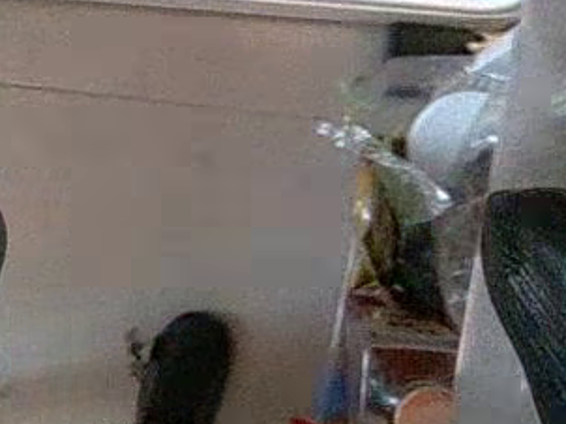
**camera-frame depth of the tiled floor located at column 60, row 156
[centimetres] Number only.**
69.8

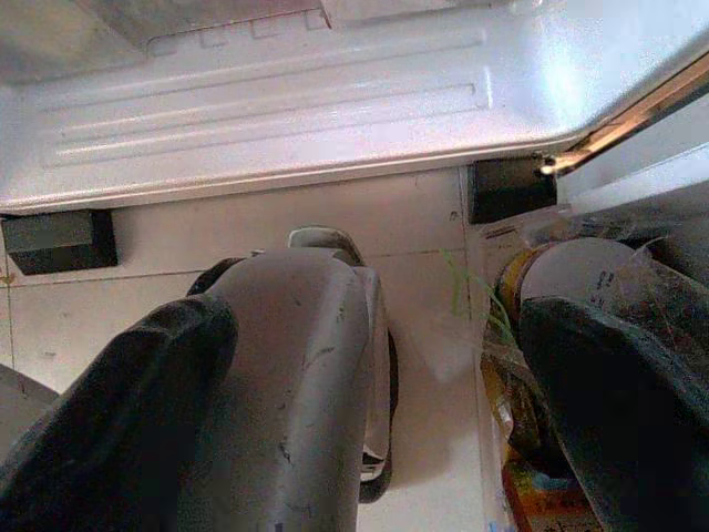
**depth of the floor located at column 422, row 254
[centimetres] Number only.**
49.0

